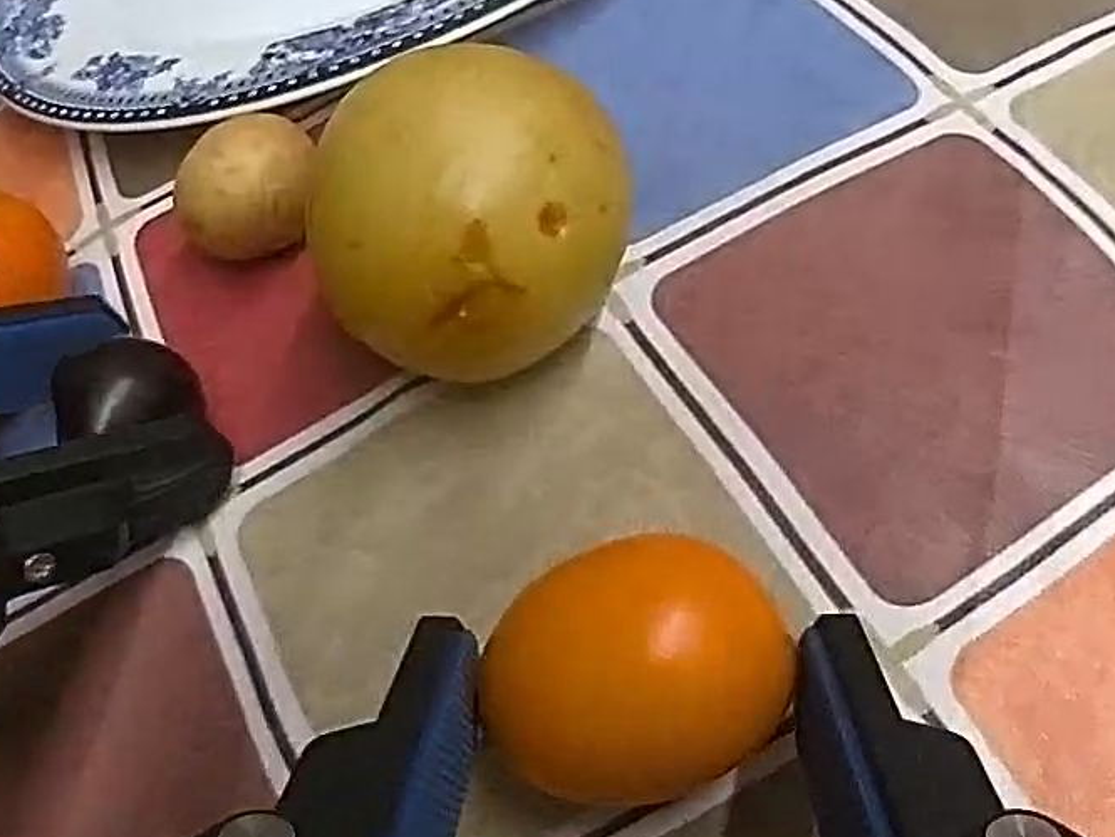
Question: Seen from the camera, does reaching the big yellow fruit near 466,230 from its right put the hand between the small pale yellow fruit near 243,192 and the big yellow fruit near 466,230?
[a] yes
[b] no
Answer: [b] no

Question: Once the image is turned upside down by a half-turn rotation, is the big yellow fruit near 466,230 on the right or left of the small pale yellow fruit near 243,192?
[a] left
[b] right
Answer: [a] left

